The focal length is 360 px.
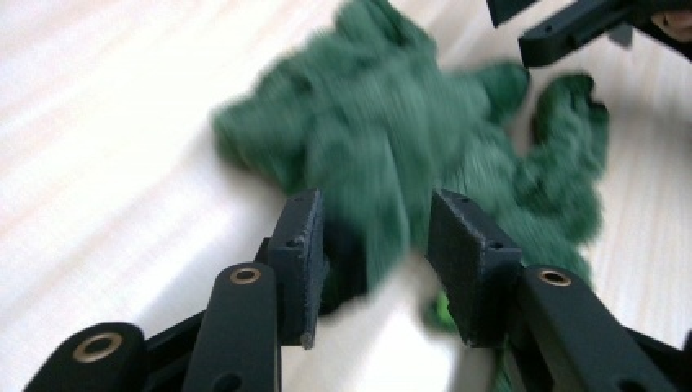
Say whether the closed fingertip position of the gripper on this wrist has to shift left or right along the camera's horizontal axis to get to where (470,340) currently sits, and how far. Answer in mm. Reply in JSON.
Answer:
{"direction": "right", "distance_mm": 18}

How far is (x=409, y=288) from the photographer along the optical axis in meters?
0.18

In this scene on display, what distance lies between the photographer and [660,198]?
9.58 inches

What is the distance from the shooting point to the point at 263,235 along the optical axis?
173 mm

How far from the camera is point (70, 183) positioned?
0.17m

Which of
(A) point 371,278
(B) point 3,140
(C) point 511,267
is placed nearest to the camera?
(C) point 511,267

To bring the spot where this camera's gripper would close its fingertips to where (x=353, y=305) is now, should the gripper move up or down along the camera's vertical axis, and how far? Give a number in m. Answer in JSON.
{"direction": "down", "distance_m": 0.044}

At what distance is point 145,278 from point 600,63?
36.9cm

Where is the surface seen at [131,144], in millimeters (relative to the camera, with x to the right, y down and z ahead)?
(-110, -26, 180)

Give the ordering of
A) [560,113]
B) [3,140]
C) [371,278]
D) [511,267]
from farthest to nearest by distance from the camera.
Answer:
1. [560,113]
2. [3,140]
3. [371,278]
4. [511,267]

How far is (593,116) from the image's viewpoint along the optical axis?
22.6 centimetres

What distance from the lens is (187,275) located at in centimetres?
15.8

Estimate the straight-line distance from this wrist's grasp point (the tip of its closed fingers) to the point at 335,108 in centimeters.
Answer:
6.8

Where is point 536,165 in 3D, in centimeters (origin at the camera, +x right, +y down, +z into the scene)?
(10.0, -1.6, 18.6)

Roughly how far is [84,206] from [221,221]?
6.1 cm

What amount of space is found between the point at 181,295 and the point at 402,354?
10.2 centimetres

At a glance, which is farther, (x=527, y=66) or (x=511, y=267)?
(x=527, y=66)

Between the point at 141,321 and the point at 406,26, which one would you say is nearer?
the point at 141,321

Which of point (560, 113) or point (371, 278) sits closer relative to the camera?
point (371, 278)

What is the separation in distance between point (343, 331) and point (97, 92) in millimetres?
180

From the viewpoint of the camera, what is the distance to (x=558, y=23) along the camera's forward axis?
15.9 centimetres

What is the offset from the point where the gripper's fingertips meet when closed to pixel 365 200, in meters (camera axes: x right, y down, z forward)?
(-0.003, -0.006, 0.020)

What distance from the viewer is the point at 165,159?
180 millimetres

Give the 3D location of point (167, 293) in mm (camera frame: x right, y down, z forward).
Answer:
(-78, 42, 153)

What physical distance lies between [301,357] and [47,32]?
0.23m

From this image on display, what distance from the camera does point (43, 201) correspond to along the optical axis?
159mm

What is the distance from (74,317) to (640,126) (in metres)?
0.38
